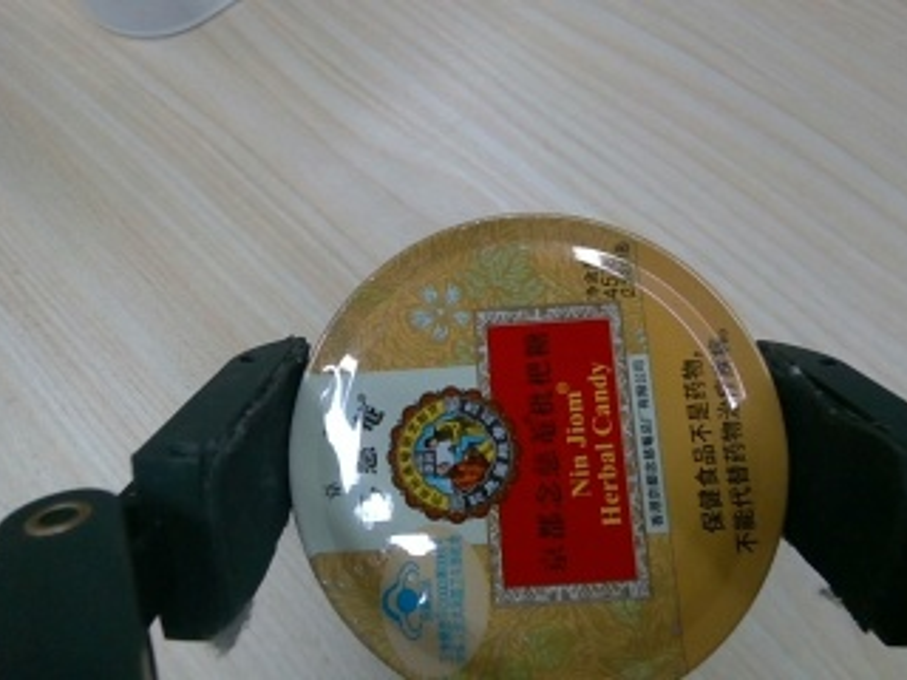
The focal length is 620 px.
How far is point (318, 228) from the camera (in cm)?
18.5
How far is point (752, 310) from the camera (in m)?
0.180
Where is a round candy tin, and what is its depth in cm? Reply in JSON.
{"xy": [537, 460], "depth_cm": 7.4}
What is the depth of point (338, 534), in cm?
7.4
